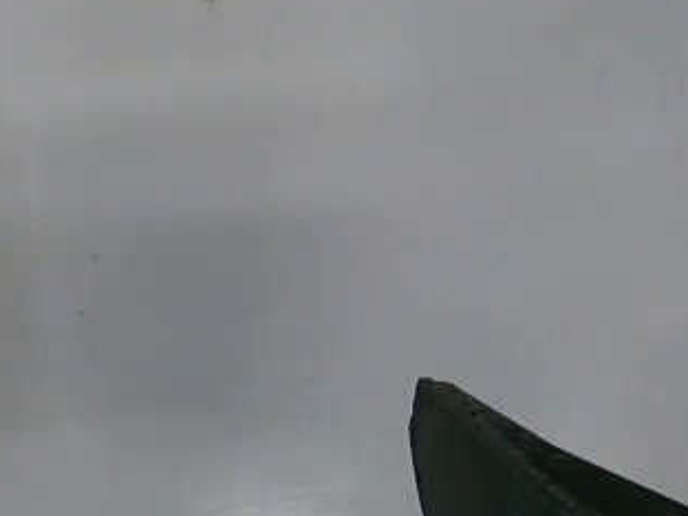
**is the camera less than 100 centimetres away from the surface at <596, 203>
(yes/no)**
Yes

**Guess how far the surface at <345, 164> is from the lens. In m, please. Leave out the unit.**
0.381

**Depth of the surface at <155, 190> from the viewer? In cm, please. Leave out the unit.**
34.4

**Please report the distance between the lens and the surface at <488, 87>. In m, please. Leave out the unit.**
0.410

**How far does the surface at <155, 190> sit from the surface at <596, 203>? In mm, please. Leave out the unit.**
217

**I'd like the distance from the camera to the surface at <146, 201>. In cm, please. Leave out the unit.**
34.3

